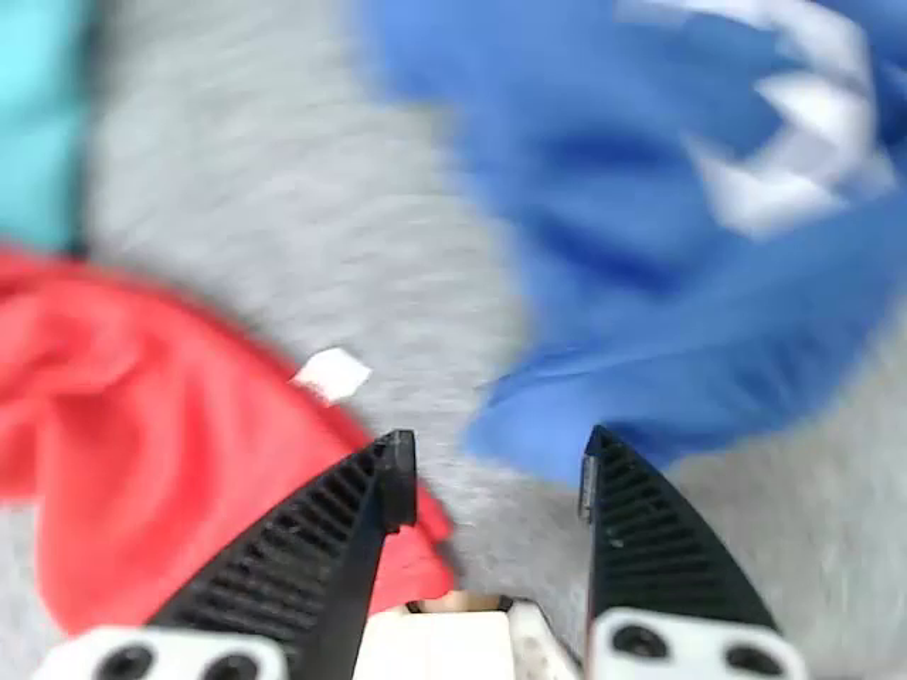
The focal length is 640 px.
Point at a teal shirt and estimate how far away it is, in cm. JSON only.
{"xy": [36, 115], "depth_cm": 18.8}
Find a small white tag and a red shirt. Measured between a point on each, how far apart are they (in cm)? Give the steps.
Small white tag: at (329, 374), depth ≈ 22.1 cm
Red shirt: at (129, 427), depth ≈ 23.0 cm
Offset in the image plane ≈ 7.5 cm
Depth offset = 23.0 − 22.1 = 0.9 cm
Straight-line distance = √(offset in the image plane² + depth offset²) = √(7.5² + 0.9²) = 7.6 cm
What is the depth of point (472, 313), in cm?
21.3
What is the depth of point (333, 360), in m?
0.219
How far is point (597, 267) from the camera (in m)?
0.203
